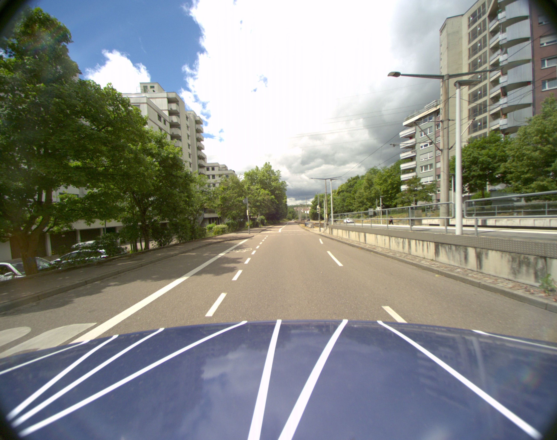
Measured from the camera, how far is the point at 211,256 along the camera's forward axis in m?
9.77

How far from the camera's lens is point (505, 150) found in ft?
64.9

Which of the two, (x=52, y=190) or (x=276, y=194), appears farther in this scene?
(x=276, y=194)

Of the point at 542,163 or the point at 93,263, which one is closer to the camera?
the point at 93,263

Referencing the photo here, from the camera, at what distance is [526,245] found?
12.9 ft

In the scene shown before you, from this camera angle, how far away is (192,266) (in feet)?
24.5

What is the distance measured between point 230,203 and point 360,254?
22.0 metres

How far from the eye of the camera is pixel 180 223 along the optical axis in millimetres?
14694

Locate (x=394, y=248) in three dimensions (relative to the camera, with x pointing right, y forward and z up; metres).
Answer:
(4.63, 7.87, -1.04)

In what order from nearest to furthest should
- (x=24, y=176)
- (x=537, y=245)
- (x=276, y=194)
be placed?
(x=537, y=245), (x=24, y=176), (x=276, y=194)

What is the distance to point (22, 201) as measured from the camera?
20.2 feet

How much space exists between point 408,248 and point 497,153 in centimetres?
2275

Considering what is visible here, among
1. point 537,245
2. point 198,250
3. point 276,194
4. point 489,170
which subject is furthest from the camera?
point 276,194

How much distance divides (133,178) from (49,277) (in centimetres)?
429

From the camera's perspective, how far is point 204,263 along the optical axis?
8160 mm

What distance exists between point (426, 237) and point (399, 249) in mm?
1578

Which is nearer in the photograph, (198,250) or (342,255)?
(342,255)

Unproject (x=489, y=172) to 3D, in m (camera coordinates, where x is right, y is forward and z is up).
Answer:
(22.39, 20.86, 5.27)

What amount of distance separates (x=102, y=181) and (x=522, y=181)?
32567 mm

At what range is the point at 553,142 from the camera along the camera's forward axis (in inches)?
650

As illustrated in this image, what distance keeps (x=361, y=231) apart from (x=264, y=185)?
49975 millimetres

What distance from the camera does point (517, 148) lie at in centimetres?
1747

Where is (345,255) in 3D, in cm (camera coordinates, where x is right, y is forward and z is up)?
(282, 843, -145)
